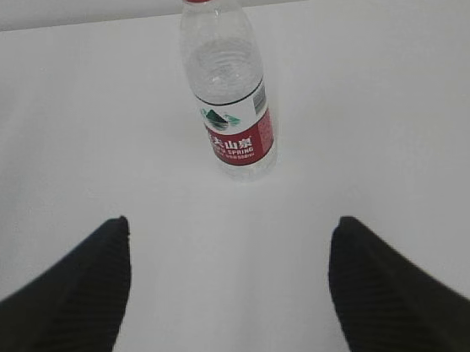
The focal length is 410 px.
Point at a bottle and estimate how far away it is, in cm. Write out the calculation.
Pixel: (218, 46)
Opposite edges: (187, 78), (259, 57)
Size in pixels = √((259 - 187)² + (78 - 57)²) = 75 px
Physical size ≈ 5.5 cm
Depth = focal length · physical size / size in pixels = 410 · 5.5 / 75 = 30.1 cm
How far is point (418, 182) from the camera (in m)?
0.373
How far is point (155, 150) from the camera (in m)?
0.447
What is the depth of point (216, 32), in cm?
28.2
